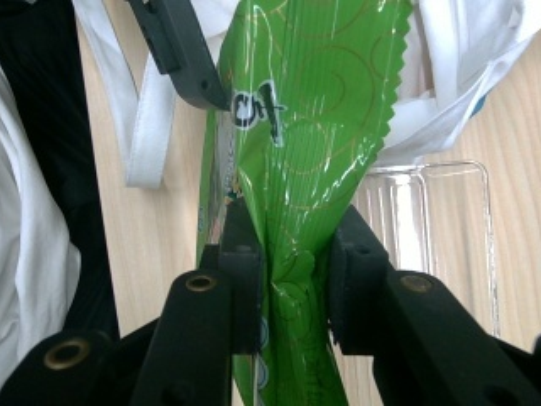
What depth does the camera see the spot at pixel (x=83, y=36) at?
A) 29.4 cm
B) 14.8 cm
A
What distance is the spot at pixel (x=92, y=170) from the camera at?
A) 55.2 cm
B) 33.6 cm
B
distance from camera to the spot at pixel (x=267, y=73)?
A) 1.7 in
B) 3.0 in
B
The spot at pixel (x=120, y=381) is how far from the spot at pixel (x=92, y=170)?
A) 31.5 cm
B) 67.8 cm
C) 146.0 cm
A
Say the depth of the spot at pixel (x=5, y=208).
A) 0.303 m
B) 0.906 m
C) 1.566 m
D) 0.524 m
A
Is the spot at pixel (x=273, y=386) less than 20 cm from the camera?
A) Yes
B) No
A
